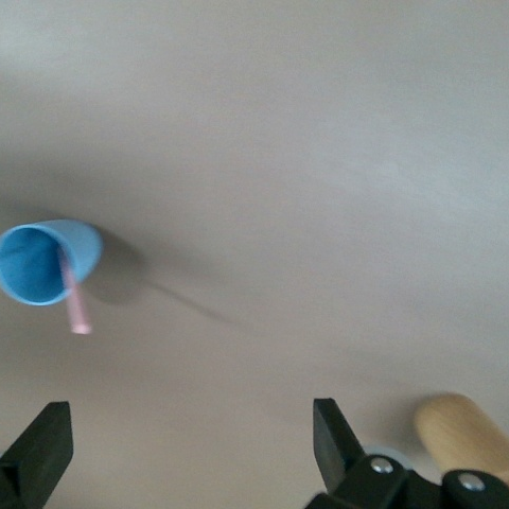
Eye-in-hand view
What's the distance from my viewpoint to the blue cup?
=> 16.3 inches.
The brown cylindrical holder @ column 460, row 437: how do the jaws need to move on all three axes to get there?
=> Right 10.3 inches, down 6.3 inches, forward 9.5 inches.
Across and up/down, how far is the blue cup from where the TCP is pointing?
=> Left 7.4 inches, up 1.2 inches.
